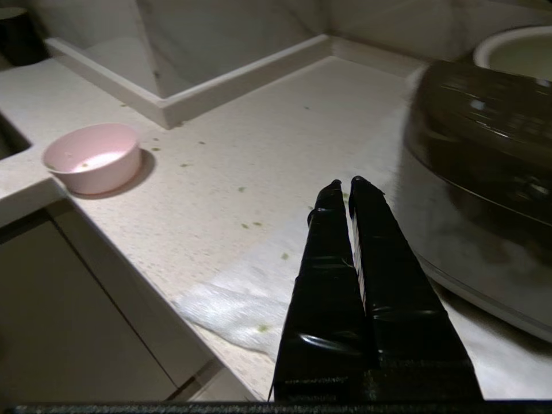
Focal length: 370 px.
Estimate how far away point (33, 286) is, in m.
0.592
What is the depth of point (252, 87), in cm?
69.9
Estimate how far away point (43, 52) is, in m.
0.824
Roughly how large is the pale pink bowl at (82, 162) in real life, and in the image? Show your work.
True size ≈ 11.8 cm
Endpoints: (48, 170), (139, 149)
Size in the image = √((139 − 48)² + (170 − 149)²) = 93 px
